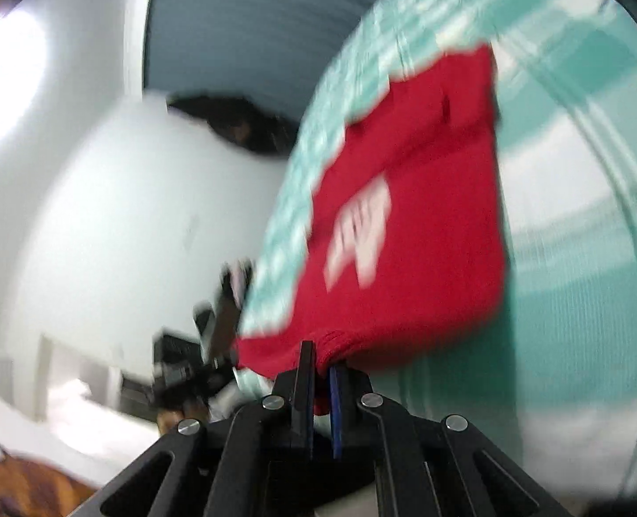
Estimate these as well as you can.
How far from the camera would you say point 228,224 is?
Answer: 230.9 centimetres
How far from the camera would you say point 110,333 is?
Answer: 163.3 centimetres
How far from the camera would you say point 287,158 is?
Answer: 281.5 centimetres
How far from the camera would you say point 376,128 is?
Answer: 37.5 centimetres
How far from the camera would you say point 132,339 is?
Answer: 170.2 centimetres
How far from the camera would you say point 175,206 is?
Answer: 213.7 centimetres
